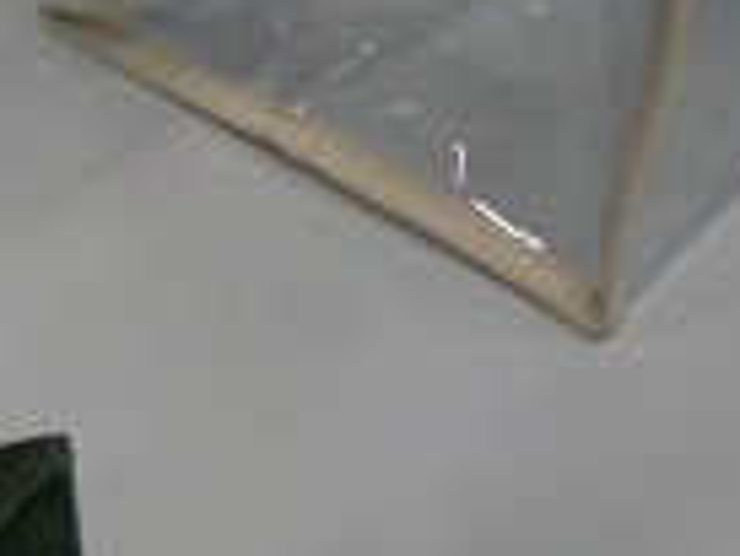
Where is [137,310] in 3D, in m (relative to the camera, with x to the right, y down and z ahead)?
(-0.055, 0.009, 0.291)

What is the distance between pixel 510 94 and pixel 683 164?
0.178 ft

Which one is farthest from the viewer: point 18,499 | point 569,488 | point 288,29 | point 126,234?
point 288,29

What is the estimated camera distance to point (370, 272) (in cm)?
29.4

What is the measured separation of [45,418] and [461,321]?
9.8 centimetres

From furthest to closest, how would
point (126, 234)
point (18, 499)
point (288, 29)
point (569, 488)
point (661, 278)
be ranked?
point (288, 29), point (126, 234), point (661, 278), point (569, 488), point (18, 499)

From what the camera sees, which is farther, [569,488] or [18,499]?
[569,488]

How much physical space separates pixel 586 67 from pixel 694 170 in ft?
0.17

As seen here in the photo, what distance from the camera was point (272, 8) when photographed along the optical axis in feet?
1.22

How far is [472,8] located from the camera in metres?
0.37

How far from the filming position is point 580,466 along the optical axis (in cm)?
25.0

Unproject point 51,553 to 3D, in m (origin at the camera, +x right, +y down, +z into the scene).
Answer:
(-0.024, 0.021, 0.090)

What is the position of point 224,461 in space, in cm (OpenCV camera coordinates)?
(-3.1, 4.1, 25.8)

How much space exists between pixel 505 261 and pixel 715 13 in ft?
0.40

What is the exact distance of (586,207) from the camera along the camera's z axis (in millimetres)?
304

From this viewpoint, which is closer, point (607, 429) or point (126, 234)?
point (607, 429)

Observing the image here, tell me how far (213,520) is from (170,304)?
0.208 ft

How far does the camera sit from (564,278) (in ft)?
0.94

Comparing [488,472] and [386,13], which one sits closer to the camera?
[488,472]

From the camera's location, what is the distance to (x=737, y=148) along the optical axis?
315 millimetres

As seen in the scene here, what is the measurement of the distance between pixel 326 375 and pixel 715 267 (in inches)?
3.95

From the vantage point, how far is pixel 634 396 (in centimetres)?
26.1

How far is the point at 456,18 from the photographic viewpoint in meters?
0.36
